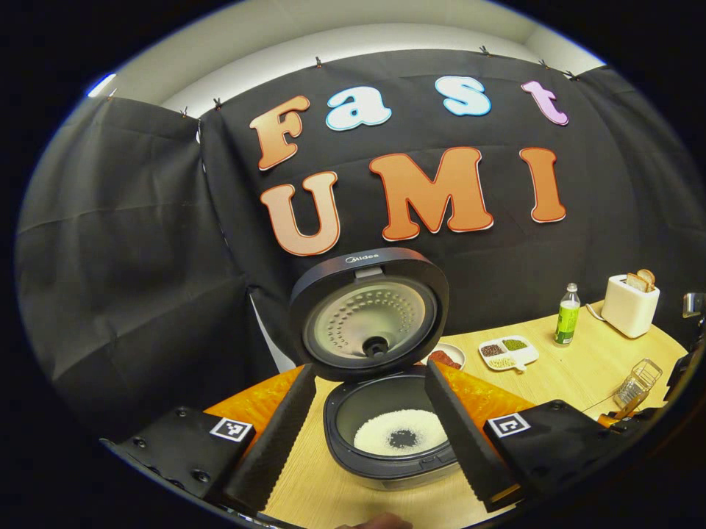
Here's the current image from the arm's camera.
Of the spot at (x=381, y=347) and the spot at (x=292, y=95), the shallower in depth is the spot at (x=381, y=347).
The distance between the lens and the spot at (x=223, y=165) is 864 millimetres.
In this image, the depth of the spot at (x=520, y=350) is roughly 485 millimetres.
The nearer to the camera, of the spot at (x=224, y=221) and the spot at (x=311, y=347), is the spot at (x=311, y=347).
From where the picture was taken, the spot at (x=246, y=375) is about 814 millimetres away.
distance from the spot at (x=224, y=221) to the spot at (x=223, y=165) is roughly 298 millimetres
